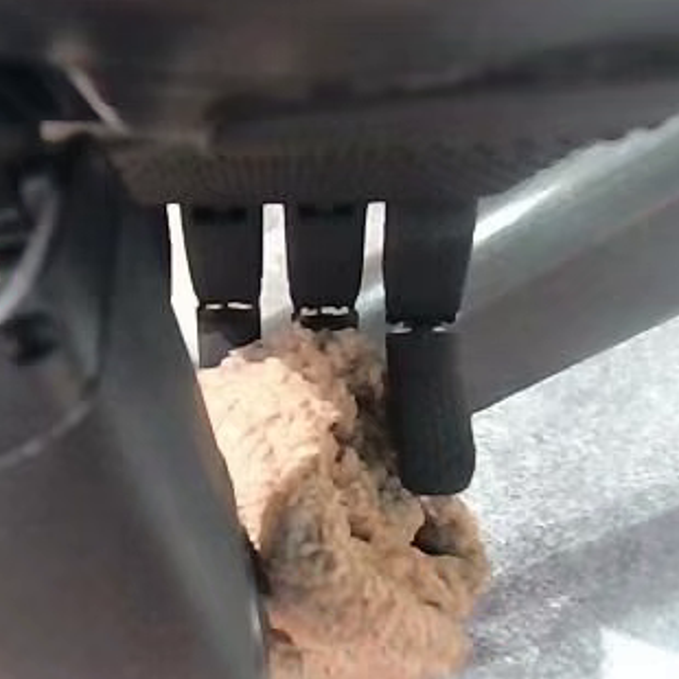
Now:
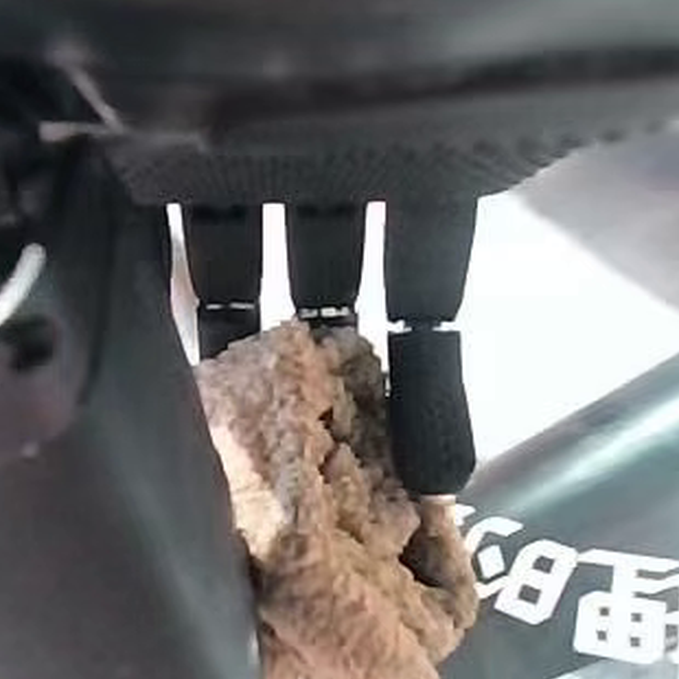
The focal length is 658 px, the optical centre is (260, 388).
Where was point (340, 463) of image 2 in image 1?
moved
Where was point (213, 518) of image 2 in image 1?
on the gripper
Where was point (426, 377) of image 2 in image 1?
moved
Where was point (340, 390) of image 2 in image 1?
moved
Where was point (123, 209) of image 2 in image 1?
on the gripper
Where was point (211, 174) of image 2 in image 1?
on the gripper
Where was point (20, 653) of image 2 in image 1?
on the gripper
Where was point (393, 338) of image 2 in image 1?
moved
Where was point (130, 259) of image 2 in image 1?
on the gripper
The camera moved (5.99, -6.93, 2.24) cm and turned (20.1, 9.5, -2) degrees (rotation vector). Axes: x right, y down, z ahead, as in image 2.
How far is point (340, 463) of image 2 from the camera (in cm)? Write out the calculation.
In image 1: it moved, so can't triangulate
Depth: about 11.0 cm
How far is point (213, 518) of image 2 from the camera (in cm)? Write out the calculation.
In image 1: it moves with the camera, so can't triangulate
Depth: about 7.7 cm
